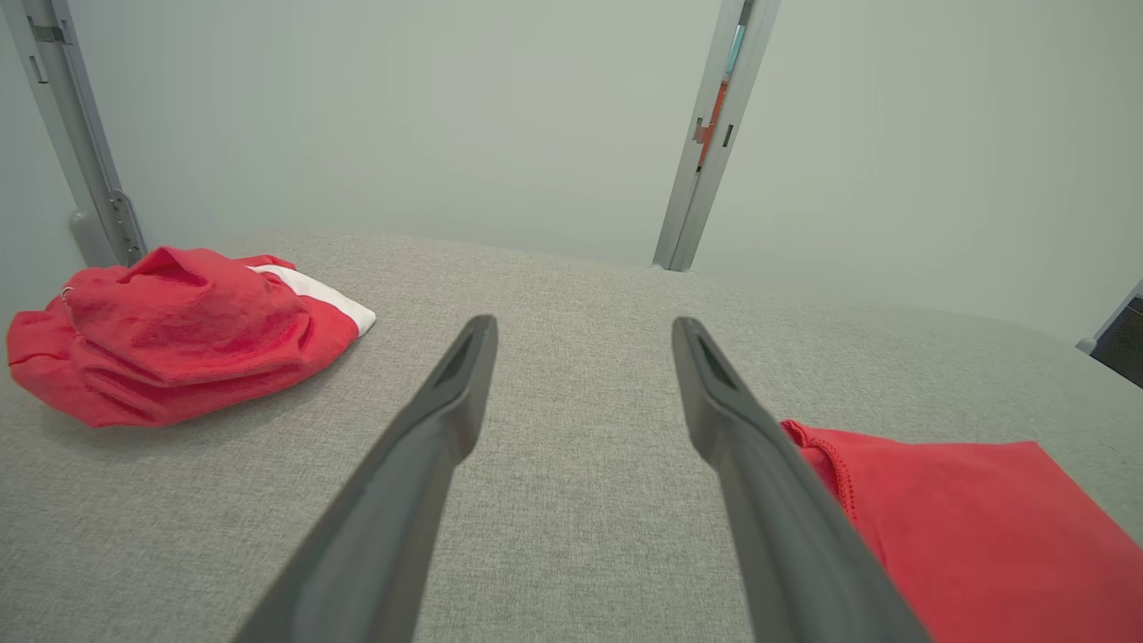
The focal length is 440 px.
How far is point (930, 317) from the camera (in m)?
0.51
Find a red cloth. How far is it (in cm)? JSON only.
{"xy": [176, 336], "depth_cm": 19.6}
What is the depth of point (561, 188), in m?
0.74
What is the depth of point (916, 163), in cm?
70.9
